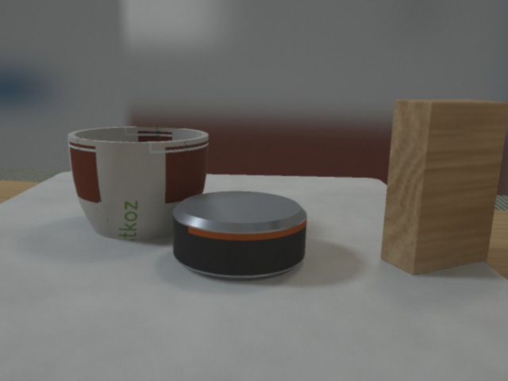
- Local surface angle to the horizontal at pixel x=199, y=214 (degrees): 2
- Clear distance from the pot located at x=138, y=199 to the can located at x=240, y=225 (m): 0.009
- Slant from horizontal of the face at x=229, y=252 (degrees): 90
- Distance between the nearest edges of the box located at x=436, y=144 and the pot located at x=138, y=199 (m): 0.130
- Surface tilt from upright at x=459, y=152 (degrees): 0
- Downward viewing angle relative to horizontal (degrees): 13
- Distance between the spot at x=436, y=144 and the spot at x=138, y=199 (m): 0.191
